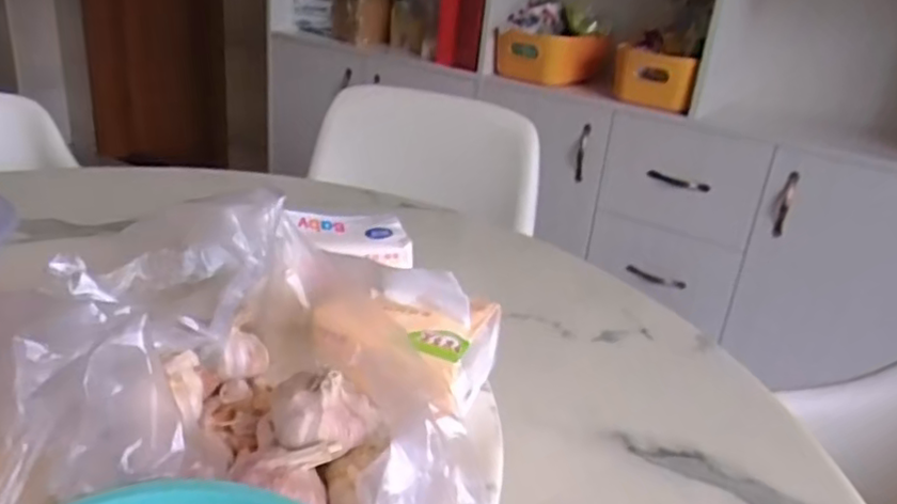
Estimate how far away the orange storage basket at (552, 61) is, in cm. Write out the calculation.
Edge pixels: (494, 54), (603, 62)
True span ≈ 27.6 cm
Span in pixels = sqrt((603 - 494)^2 + (62 - 54)^2) = 109 px
Focal length ≈ 700 px
Distance = focal length * true span / span in pixels = 700 * 27.6 / 109 = 177.2 cm
